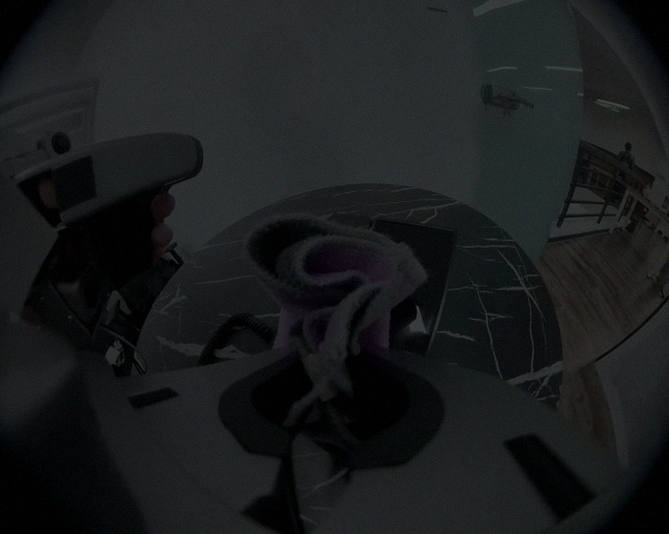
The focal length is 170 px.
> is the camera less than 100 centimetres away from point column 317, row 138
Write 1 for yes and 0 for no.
1
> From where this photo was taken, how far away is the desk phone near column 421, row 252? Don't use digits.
twelve centimetres
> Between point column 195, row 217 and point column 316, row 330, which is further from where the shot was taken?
point column 195, row 217
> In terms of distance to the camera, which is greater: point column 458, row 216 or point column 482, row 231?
point column 458, row 216
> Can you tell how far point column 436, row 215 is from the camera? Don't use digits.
thirty-one centimetres
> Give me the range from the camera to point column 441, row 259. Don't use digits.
eleven centimetres
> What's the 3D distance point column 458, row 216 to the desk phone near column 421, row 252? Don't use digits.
twenty-seven centimetres
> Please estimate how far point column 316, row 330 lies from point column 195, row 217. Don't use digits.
one hundred sixteen centimetres
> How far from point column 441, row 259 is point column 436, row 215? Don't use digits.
twenty-six centimetres
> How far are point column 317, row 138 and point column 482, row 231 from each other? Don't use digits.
sixty-seven centimetres
